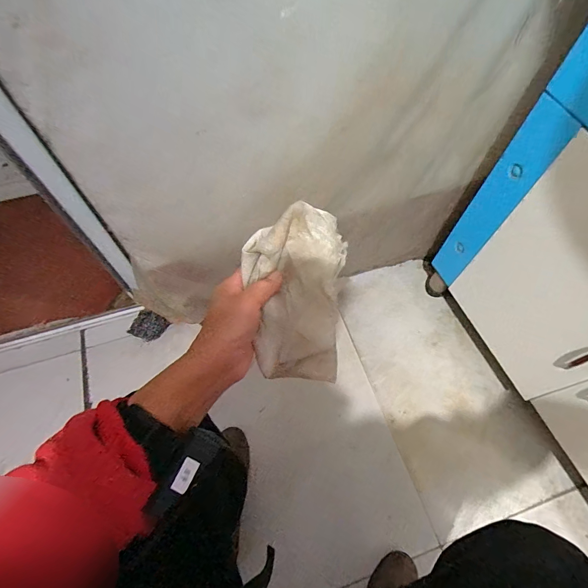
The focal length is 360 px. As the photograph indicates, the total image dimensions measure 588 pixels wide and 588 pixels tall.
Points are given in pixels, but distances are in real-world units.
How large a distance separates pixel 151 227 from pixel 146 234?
18mm

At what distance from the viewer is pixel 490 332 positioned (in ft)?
2.489

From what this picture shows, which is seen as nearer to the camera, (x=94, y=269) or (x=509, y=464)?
(x=509, y=464)

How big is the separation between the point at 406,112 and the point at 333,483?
69.5 centimetres

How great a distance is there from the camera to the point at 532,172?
0.549 m

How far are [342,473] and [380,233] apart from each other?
51.9 cm

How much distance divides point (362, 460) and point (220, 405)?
32.0cm

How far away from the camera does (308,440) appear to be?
785 millimetres

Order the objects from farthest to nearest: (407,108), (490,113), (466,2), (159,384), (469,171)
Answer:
(469,171), (490,113), (407,108), (466,2), (159,384)

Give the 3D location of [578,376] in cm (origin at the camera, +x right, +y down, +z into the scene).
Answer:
(46.2, 13.3, 59.0)

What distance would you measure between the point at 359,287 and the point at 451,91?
1.667 ft

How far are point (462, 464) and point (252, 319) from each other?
0.662 metres

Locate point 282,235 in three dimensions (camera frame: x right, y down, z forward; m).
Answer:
(-0.011, -0.057, 0.349)

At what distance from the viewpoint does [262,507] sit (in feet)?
2.385

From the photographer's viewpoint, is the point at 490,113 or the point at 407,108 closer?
the point at 407,108

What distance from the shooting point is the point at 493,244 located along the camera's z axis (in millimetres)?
664

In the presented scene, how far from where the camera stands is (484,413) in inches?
31.56

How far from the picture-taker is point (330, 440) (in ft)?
2.570

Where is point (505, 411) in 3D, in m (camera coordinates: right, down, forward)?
(0.470, 0.261, 0.806)

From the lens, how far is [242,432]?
766 millimetres

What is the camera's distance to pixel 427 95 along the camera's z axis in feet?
1.692

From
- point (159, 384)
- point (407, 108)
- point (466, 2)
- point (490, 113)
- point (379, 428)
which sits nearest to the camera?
point (159, 384)
